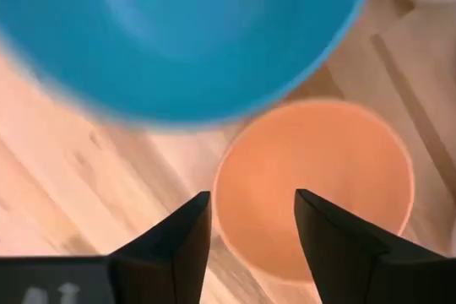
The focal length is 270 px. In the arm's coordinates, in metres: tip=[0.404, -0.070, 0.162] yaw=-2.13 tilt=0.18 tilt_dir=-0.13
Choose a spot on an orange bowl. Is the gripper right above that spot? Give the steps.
Orange bowl: pixel (320, 147)
Going straight down, the gripper lands at: (249, 147)
Gap right in the image ≈ 0.066 m
Gap up in the image ≈ -0.002 m
Image right, in the arm's axes = (cos(yaw), sin(yaw)) = (cos(-2.13), sin(-2.13)) = (-0.531, -0.848)
Image up, in the arm's axes = (-sin(yaw), cos(yaw)) = (0.848, -0.531)
Move = gap right · image right + gap up · image up = 0.066 · (-0.531, -0.848) + (-0.002) · (0.848, -0.531) = (-0.037, -0.055) m
Goal = tip + move = (0.404, -0.070) + (-0.037, -0.055) = (0.367, -0.125) m
Length of the move = √((-0.037)² + (-0.055)²) = 0.066 m
Lined up (within 0.02 m)? 0.066 ≥ 0.02, so no
